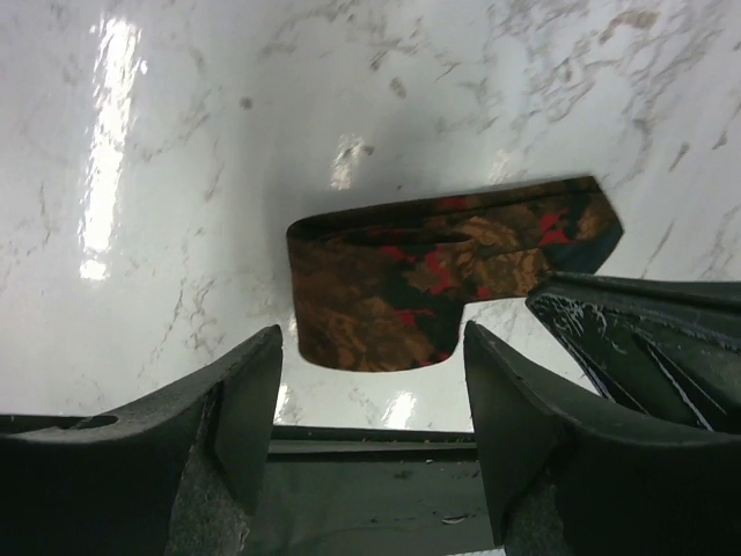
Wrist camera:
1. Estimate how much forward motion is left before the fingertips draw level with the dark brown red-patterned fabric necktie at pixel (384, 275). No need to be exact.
around 2 inches
